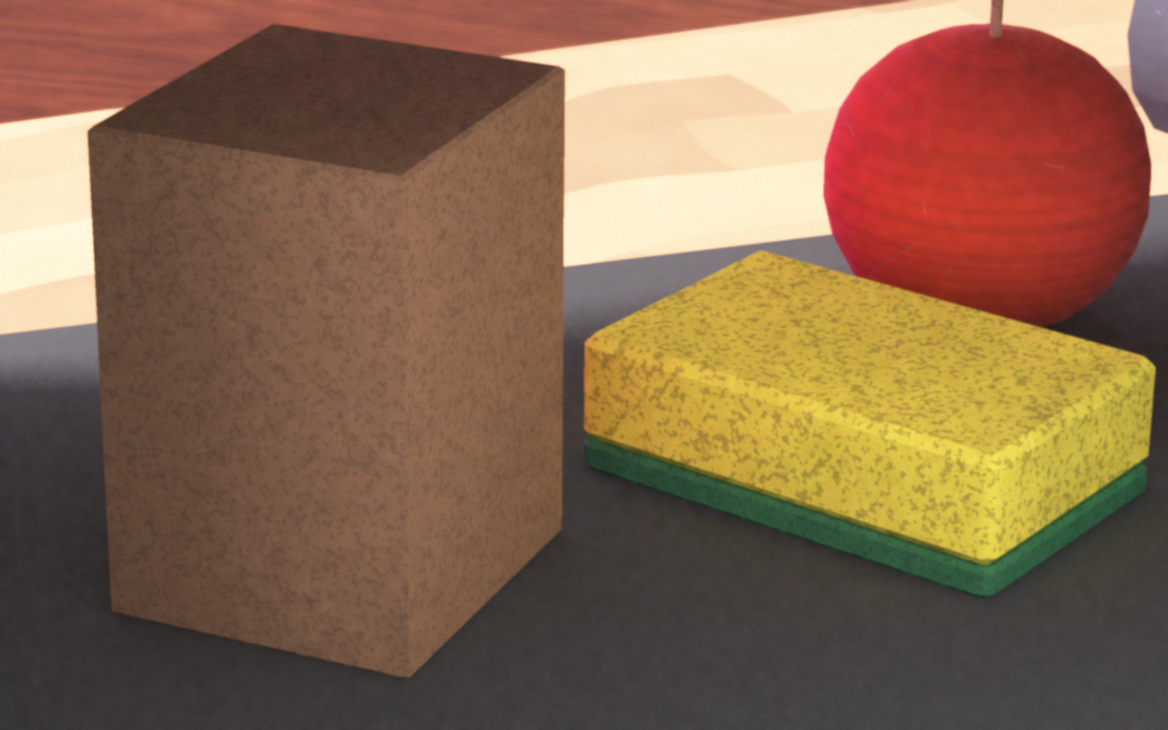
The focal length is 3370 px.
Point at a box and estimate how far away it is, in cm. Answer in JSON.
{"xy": [330, 341], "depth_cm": 54.1}
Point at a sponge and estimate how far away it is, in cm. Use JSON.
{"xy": [870, 419], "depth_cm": 59.3}
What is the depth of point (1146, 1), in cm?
100.0
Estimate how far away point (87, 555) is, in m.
0.601
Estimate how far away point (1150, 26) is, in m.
0.999
